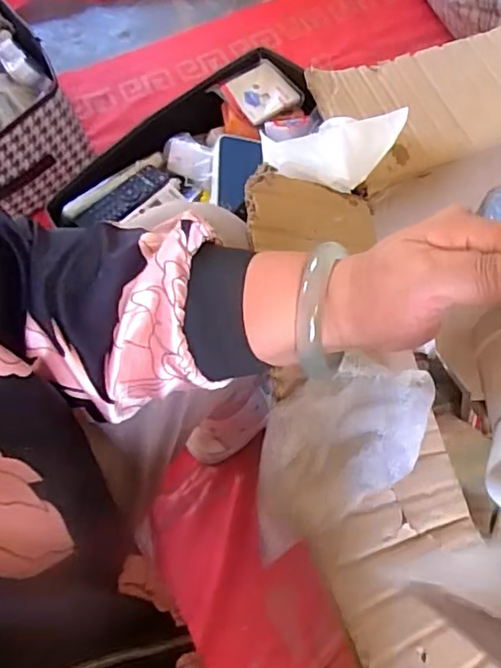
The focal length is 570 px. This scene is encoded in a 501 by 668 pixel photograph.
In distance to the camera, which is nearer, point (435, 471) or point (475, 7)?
point (435, 471)

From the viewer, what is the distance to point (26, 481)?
0.290m

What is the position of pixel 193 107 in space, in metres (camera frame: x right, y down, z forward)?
(-0.084, -0.352, 0.867)

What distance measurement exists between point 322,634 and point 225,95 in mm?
749

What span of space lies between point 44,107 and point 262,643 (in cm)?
79.6

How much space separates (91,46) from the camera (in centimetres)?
119.6

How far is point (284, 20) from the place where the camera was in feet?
3.760

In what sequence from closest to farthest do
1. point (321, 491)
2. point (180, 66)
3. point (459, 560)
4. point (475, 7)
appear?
point (459, 560), point (321, 491), point (475, 7), point (180, 66)

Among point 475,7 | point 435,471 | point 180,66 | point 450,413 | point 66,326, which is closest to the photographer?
point 66,326

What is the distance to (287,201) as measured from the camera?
44.2cm

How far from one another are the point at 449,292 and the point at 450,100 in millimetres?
430

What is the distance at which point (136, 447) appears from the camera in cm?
44.8

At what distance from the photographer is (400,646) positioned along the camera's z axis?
333 millimetres

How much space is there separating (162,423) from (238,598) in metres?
0.463

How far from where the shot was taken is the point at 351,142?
50.1 cm

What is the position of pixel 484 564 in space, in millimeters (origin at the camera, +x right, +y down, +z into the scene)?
(91, 87, 220)

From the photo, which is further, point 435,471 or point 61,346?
point 435,471

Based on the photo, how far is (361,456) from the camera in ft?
1.223

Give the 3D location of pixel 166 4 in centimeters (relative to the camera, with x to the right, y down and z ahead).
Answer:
(-17.6, -70.8, 118.3)

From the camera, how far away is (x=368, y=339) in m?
0.280

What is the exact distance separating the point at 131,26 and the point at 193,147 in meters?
0.553

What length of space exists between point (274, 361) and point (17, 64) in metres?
0.849

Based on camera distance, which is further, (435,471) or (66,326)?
(435,471)
